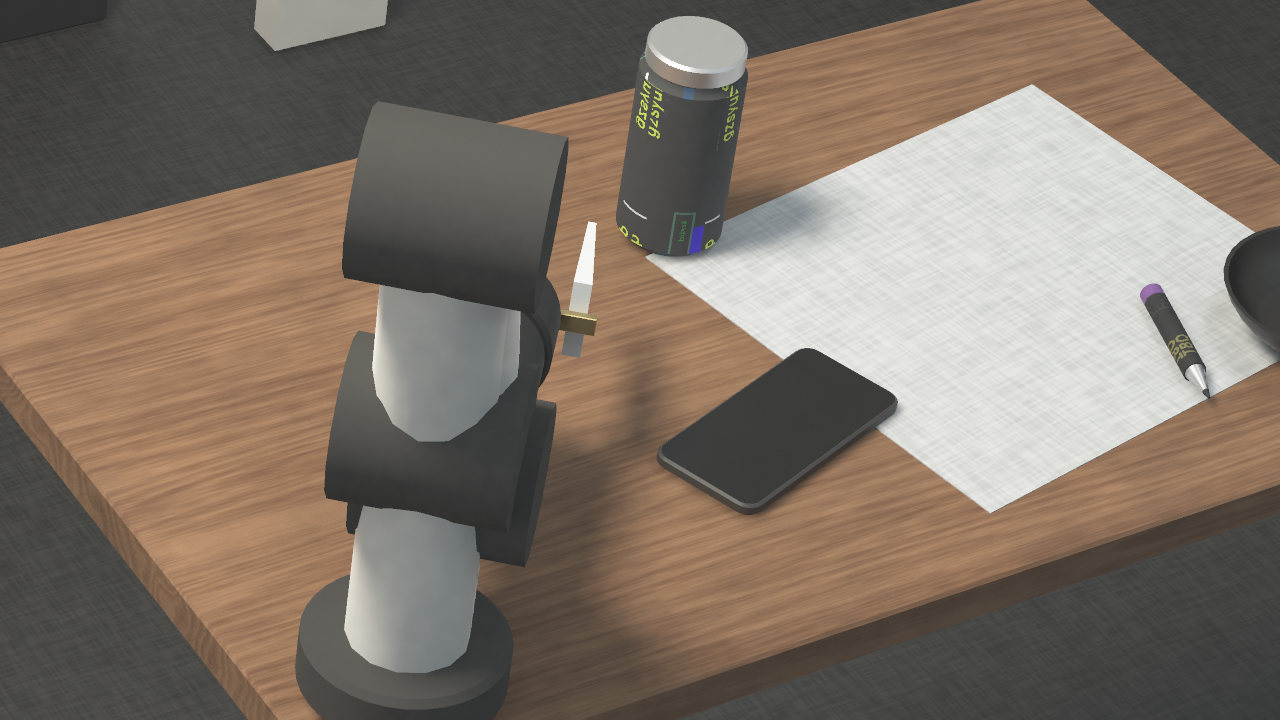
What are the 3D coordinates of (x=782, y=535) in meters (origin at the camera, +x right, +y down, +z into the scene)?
(0.082, 0.101, 2.511)

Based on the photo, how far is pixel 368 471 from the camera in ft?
7.317

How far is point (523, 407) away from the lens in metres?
2.226

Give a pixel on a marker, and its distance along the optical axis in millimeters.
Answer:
[1175,336], 2692 millimeters

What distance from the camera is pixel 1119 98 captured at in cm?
292.6

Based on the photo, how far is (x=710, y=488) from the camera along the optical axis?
2.525m

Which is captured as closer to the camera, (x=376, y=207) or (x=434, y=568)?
(x=376, y=207)

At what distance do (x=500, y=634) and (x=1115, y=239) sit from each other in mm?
621

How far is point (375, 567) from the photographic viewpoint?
7.508ft

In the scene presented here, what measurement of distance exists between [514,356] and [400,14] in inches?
82.03

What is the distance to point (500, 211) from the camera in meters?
2.105

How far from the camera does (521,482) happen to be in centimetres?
227.1

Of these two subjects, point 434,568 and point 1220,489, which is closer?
point 434,568

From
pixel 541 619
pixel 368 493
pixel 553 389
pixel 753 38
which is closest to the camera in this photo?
pixel 368 493

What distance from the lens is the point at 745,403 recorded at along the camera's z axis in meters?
2.590

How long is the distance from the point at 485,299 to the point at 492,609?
0.288 m

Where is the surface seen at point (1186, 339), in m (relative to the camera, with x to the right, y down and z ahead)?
(0.338, -0.013, 2.689)

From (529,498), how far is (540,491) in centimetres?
5.6
